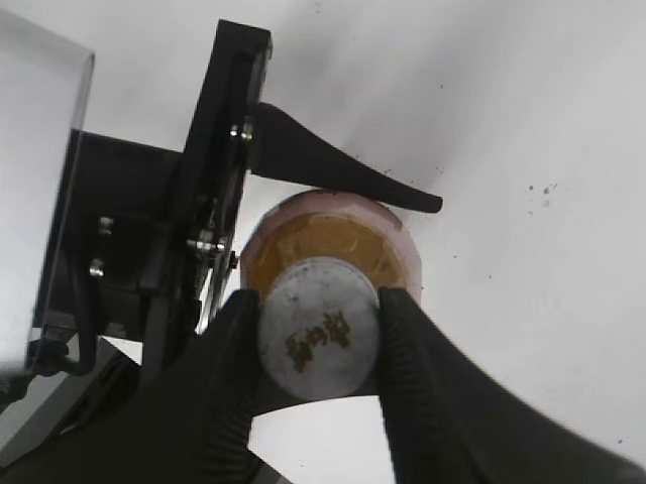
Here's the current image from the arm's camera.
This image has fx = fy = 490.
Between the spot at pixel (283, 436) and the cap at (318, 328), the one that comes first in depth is the cap at (318, 328).
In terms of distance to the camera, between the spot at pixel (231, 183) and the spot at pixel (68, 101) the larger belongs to the spot at pixel (231, 183).
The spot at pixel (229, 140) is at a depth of 16.5 centimetres.
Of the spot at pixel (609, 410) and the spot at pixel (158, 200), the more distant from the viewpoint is the spot at pixel (609, 410).
